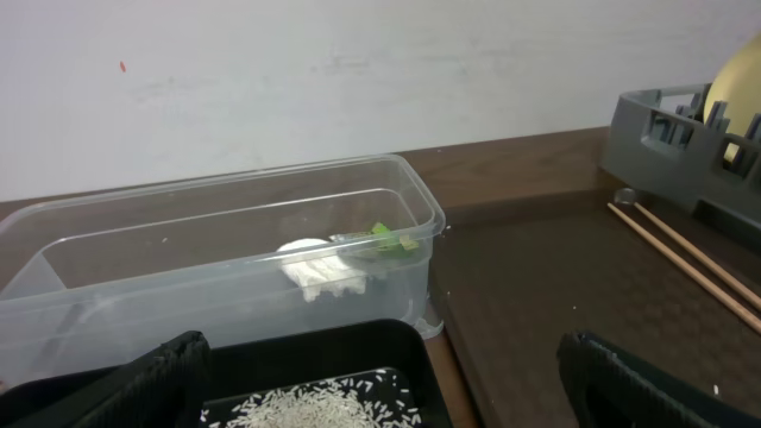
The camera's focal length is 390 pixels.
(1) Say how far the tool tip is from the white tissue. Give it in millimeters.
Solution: Around 168 mm.
